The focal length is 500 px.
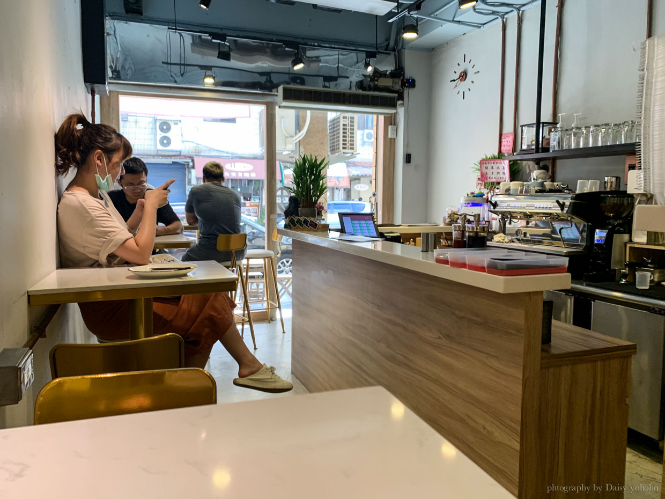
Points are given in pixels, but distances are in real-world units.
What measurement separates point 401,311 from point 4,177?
1645mm

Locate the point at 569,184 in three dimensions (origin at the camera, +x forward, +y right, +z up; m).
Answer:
(4.31, 2.04, 0.56)

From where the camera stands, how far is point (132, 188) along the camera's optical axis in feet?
12.7

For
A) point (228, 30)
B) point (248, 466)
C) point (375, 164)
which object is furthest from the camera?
point (375, 164)

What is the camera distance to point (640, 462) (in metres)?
2.60

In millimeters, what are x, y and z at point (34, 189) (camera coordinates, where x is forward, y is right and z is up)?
(1939, -1154, 232)

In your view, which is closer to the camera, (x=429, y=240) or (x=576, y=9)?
(x=429, y=240)

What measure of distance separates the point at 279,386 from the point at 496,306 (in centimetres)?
135

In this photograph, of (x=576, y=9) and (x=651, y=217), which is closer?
(x=651, y=217)

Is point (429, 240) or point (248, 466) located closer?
point (248, 466)

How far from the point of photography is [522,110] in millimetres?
4848

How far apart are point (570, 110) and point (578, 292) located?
1.89m

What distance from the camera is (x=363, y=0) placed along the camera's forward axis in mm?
4441

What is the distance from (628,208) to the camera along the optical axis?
10.8 feet

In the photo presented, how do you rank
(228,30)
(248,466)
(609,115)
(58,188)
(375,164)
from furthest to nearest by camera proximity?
(375,164) > (228,30) > (609,115) > (58,188) > (248,466)

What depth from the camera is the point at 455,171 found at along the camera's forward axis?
583 cm

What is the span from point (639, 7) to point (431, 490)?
4.24m

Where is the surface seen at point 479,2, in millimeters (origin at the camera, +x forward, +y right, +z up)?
(4836, 1417, 2385)

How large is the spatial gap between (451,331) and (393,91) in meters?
4.74

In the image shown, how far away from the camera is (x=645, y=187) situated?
157 centimetres

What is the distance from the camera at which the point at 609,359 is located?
5.94 ft

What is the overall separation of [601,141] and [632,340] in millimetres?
1697

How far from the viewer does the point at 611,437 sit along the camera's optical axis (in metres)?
1.85
